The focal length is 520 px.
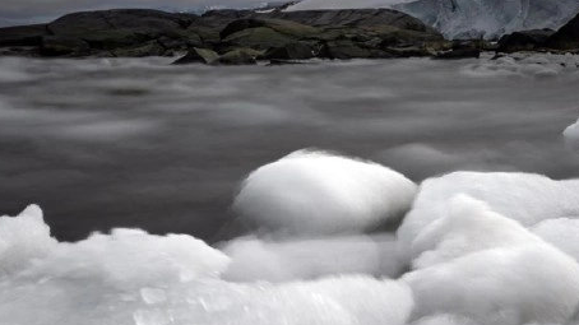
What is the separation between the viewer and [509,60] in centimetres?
949

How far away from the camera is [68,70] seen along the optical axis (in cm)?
1173

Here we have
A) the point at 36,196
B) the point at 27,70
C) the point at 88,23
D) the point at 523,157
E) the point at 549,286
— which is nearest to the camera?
the point at 549,286

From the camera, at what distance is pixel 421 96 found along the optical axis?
18.3 feet

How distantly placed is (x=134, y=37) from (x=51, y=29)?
12.0m

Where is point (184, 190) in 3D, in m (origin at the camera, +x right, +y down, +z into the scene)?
(-0.42, 0.11, 2.14)

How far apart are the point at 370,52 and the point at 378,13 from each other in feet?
76.8

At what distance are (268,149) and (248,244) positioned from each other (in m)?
1.51

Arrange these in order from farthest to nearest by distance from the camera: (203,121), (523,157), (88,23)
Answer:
(88,23), (203,121), (523,157)

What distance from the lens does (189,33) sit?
29.5m

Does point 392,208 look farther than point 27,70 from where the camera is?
No

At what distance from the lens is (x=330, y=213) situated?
1.51 metres

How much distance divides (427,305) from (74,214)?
1.33m

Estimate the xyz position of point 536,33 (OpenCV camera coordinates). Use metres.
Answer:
(8.09, -4.22, 16.31)

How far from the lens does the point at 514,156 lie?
2.56 m

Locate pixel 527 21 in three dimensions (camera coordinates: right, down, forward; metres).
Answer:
(11.47, -6.83, 24.02)

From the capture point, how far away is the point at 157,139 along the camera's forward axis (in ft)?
11.0

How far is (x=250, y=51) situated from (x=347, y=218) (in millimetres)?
13483

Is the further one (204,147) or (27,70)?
(27,70)

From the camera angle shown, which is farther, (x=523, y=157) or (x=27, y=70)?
(x=27, y=70)

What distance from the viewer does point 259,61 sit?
13582 millimetres

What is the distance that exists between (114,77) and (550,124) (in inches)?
318

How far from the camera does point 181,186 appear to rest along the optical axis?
220 cm
